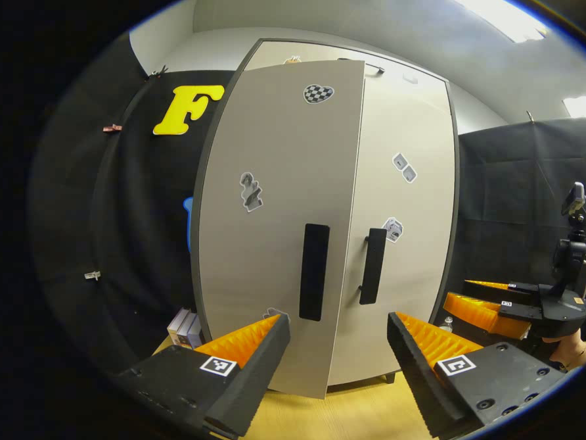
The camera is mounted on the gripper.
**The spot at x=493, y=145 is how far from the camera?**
The camera is 81 centimeters from the spot at x=493, y=145.

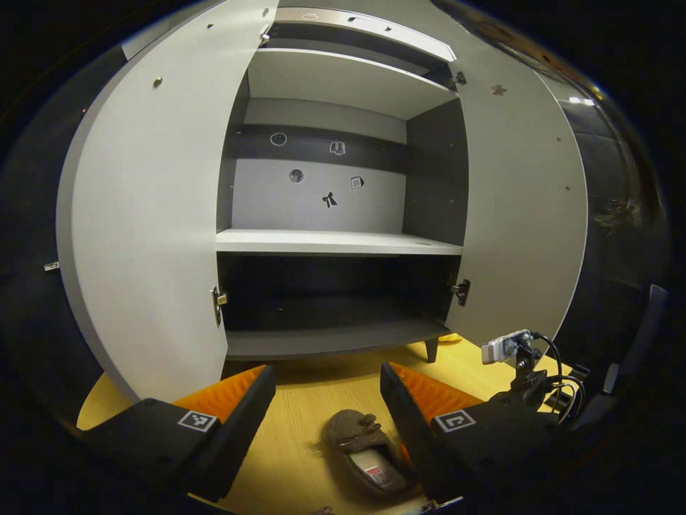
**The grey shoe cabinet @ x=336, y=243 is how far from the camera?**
The camera is 36 centimeters from the grey shoe cabinet @ x=336, y=243.

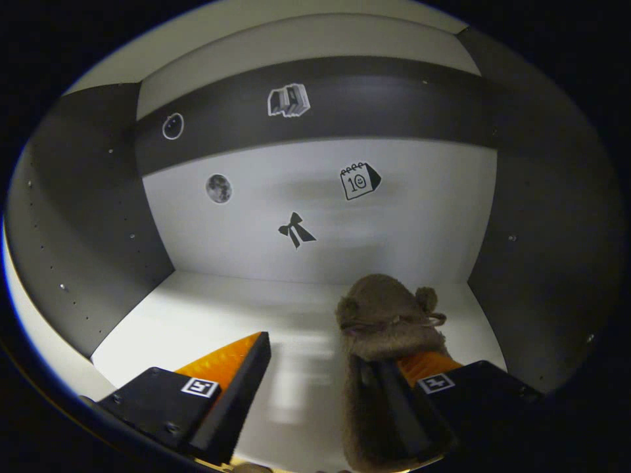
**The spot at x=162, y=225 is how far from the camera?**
The camera is 28 centimeters from the spot at x=162, y=225.

